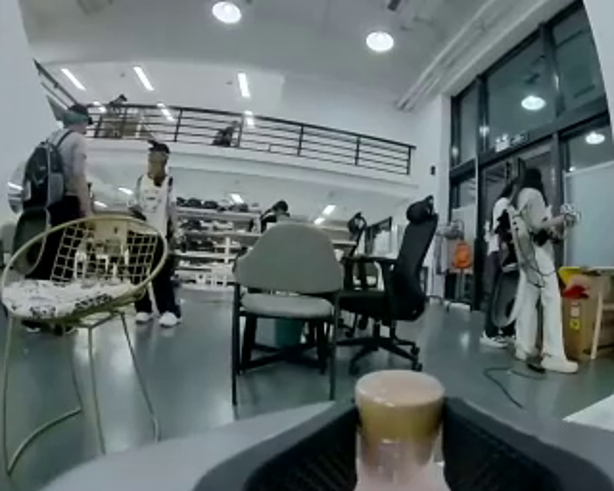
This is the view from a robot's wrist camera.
(1) Which sits closer to the camera, the spot at 311,117 or the spot at 298,359, in this frame?
Solution: The spot at 298,359
(2) For the log: distance between the spot at 311,117 and the spot at 396,350?
Solution: Around 5.70m
(3) Compute the norm of the vector from the spot at 267,71 to the spot at 563,307.
Solution: Around 6.88m
(4) From this vantage point, how far off is the spot at 154,181?
Solution: Around 2.78m
(5) Which is the more distant of the spot at 396,350 and the spot at 206,225?
Solution: The spot at 206,225
